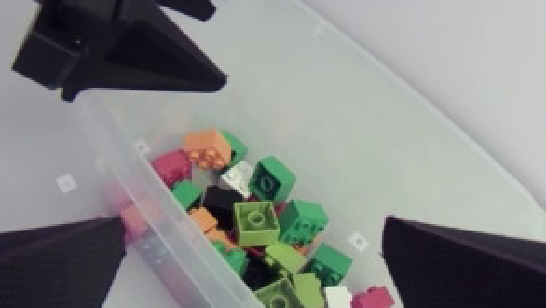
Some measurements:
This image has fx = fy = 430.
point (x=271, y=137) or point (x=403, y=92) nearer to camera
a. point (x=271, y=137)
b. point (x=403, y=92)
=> b
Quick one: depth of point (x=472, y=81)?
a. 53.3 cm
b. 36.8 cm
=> a
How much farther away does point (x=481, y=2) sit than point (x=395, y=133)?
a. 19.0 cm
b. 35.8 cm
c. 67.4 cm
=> a
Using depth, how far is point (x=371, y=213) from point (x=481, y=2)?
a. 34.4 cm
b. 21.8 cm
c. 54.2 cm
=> a
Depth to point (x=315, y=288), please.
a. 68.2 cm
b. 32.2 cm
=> b
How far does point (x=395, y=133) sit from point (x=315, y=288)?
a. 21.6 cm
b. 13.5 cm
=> b
